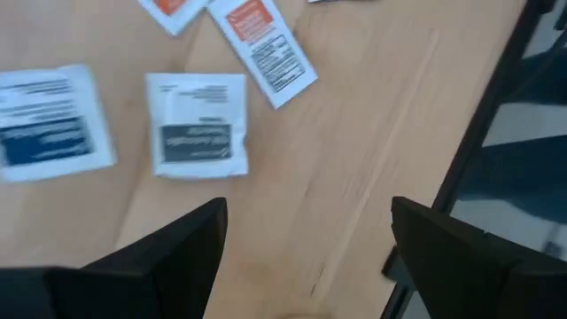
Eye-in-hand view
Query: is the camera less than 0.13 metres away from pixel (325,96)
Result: No
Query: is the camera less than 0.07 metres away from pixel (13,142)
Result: No
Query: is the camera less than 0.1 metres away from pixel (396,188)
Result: No
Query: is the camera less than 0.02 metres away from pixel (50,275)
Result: No
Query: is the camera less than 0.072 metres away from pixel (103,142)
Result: No
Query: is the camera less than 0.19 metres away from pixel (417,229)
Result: Yes
